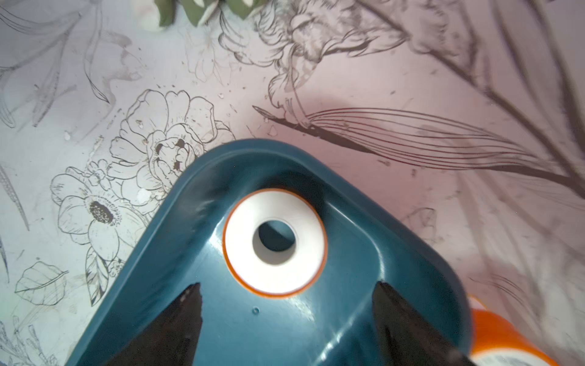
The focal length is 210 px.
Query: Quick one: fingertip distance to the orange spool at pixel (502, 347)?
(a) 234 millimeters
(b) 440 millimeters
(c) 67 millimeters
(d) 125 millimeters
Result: d
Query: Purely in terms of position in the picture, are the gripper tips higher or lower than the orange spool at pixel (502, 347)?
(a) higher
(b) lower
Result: a
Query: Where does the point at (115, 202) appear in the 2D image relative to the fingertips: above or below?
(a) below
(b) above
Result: b
